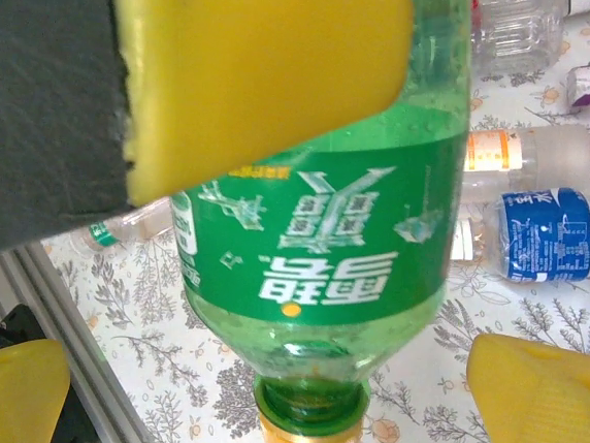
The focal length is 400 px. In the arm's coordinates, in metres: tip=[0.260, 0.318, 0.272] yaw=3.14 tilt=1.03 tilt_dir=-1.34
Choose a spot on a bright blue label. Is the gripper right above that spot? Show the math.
Bright blue label: pixel (547, 222)
Where the gripper would land: (268, 357)
Gap right in the image ~ 0.126 m
Gap up in the image ~ 0.105 m
Image right, in the arm's axes = (cos(yaw), sin(yaw)) = (cos(3.14), sin(3.14)) = (-1.000, 0.002)
Image up, in the arm's axes = (-sin(yaw), cos(yaw)) = (-0.002, -1.000)
Move = gap right * image right + gap up * image up = 0.126 * (-1.000, 0.002) + 0.105 * (-0.002, -1.000) = (-0.126, -0.105) m
New position = tip + move = (0.260, 0.318) + (-0.126, -0.105) = (0.134, 0.213) m
Length of the move = sqrt((-0.126)**2 + (-0.105)**2) = 0.164 m
Lined up (within 0.02 m)? 0.164 >= 0.02, so no
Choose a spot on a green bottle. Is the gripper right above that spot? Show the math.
Green bottle: pixel (314, 250)
Where the gripper would land: (268, 357)
Gap right in the image ~ 0.021 m
Gap up in the image ~ 0.010 m
Image right, in the arm's axes = (cos(yaw), sin(yaw)) = (cos(3.14), sin(3.14)) = (-1.000, 0.002)
Image up, in the arm's axes = (-sin(yaw), cos(yaw)) = (-0.002, -1.000)
Move = gap right * image right + gap up * image up = 0.021 * (-1.000, 0.002) + 0.010 * (-0.002, -1.000) = (-0.021, -0.010) m
New position = tip + move = (0.260, 0.318) + (-0.021, -0.010) = (0.239, 0.308) m
Length of the move = sqrt((-0.021)**2 + (-0.010)**2) = 0.023 m
Lined up (within 0.02 m)? 0.023 >= 0.02, so no
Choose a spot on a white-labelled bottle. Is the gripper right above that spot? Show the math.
White-labelled bottle: pixel (151, 220)
Where the gripper would land: (268, 357)
Gap right in the image ~ -0.223 m
Gap up in the image ~ 0.207 m
Image right, in the arm's axes = (cos(yaw), sin(yaw)) = (cos(3.14), sin(3.14)) = (-1.000, 0.002)
Image up, in the arm's axes = (-sin(yaw), cos(yaw)) = (-0.002, -1.000)
Move = gap right * image right + gap up * image up = -0.223 * (-1.000, 0.002) + 0.207 * (-0.002, -1.000) = (0.223, -0.207) m
New position = tip + move = (0.260, 0.318) + (0.223, -0.207) = (0.483, 0.111) m
Length of the move = sqrt(0.223**2 + (-0.207)**2) = 0.304 m
Lined up (within 0.02 m)? 0.304 >= 0.02, so no
